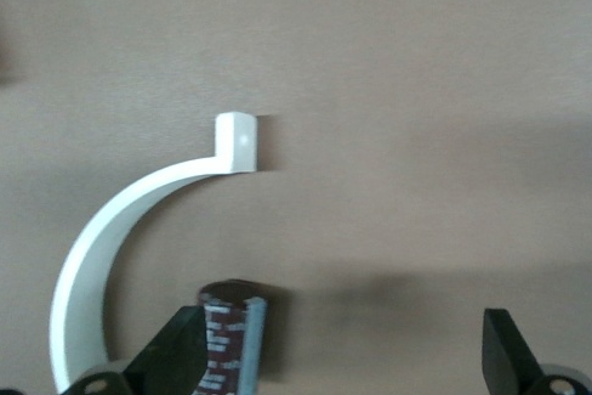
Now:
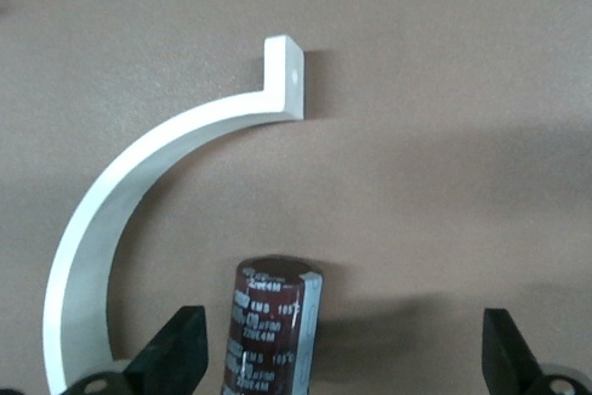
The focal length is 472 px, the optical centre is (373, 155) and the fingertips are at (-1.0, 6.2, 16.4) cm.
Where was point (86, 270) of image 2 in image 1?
[86, 286]
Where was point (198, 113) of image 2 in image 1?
[166, 173]
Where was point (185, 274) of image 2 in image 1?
[163, 292]
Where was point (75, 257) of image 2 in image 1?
[76, 277]
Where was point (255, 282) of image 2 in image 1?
[210, 306]
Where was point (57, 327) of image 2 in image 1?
[61, 332]
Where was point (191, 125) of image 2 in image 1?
[160, 182]
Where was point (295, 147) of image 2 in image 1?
[249, 192]
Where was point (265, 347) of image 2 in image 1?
[218, 356]
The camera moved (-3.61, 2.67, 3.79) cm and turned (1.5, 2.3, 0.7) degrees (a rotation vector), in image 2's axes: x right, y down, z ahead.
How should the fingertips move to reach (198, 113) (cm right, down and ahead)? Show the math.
In image 1: (166, 173)
Lens distortion: small
With the camera's turn undone = (166, 173) rotated by (-1.5, -2.3, -0.7) degrees = (143, 189)
Shift in y = 189 - 113 = 76 px
Pixels from centre = 189 - 155 = 34 px
Depth = (focal length * move down - pixels from centre * move ahead) / shift = (472 * 2.67 - 34 * 3.79) / 76 = (1260.24 - 128.86) / 76 = 1131.38 / 76 = 14.9 cm
Right of the camera = (x - centre x) * depth / focal length = (198 - 373) * 14.9 / 472 = -5.5 cm
Down from the camera = (y - centre y) * depth / focal length = (113 - 155) * 14.9 / 472 = -1.3 cm
Offset = (right, down, depth) - fingertips = (-5.5, -1.3, 14.9) - (-1.0, 6.2, 16.4) = (-4.5, -7.5, -1.5) cm
Would closing now pinch that exact spot? no
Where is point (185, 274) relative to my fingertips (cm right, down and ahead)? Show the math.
In image 1: (163, 292)
Lens distortion: small
With the camera's turn undone = (163, 292) rotated by (-1.5, -2.3, -0.7) degrees = (140, 311)
Shift in x = 140 - 185 = -45 px
Pixels from centre = 140 - 373 = -233 px
Depth = (focal length * move right - pixels from centre * move ahead) / shift = (472 * (-3.61) - (-233) * 3.79) / (-45) = (-1703.92 - (-883.07)) / (-45) = -820.85 / (-45) = 18.2 cm
Right of the camera = (x - centre x) * depth / focal length = (185 - 373) * 18.2 / 472 = -7.2 cm
Down from the camera = (y - centre y) * depth / focal length = (274 - 155) * 18.2 / 472 = 4.6 cm
Offset = (right, down, depth) - fingertips = (-7.2, 4.6, 18.2) - (-1.0, 6.2, 16.4) = (-6.2, -1.6, 1.8) cm
Would closing now pinch that exact spot? no
